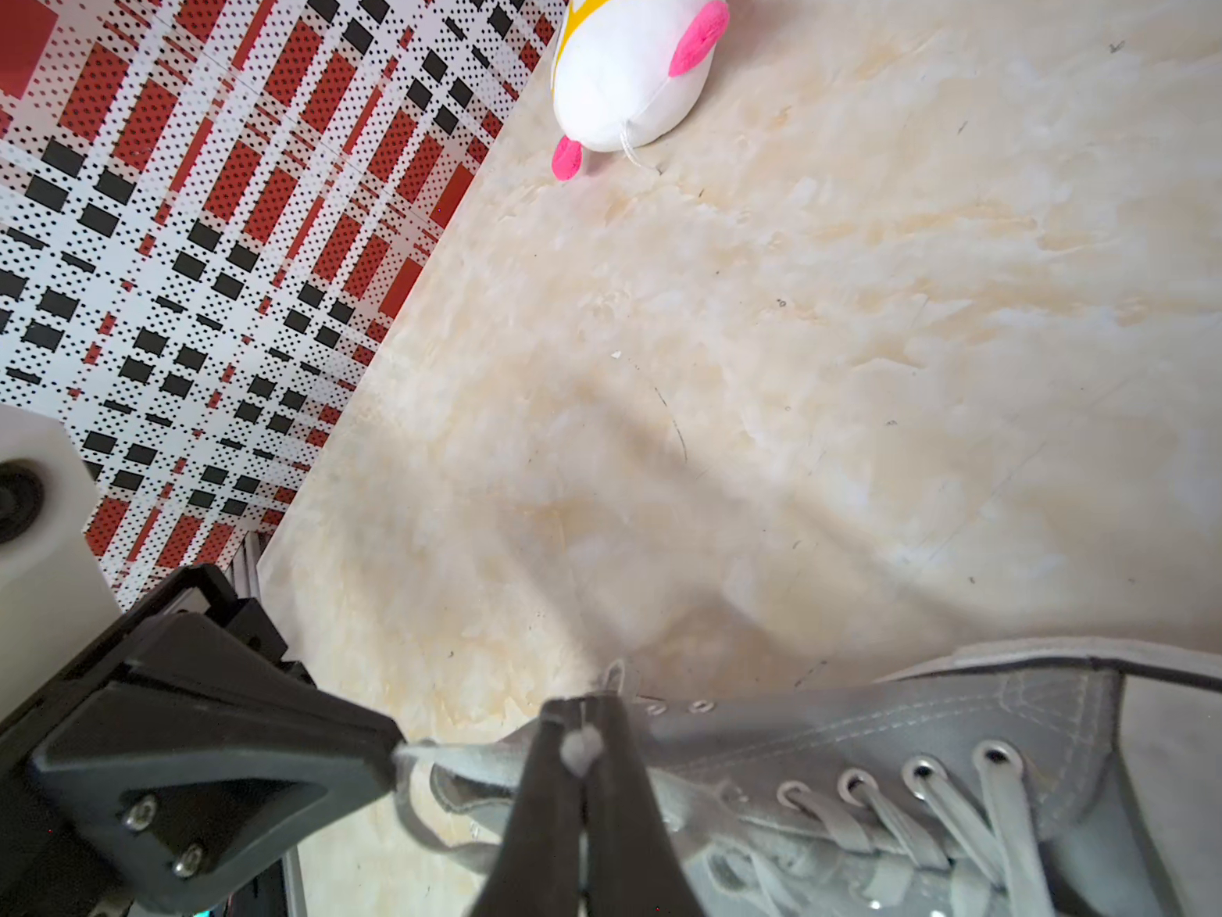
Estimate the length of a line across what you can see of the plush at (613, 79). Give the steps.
Actual span ≈ 9.3 cm
Endpoints: (552, 79), (705, 79)
Span in pixels = 705 - 552 = 153 px
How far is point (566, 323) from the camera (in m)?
0.358
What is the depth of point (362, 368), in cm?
62.6
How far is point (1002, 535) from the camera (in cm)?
17.0
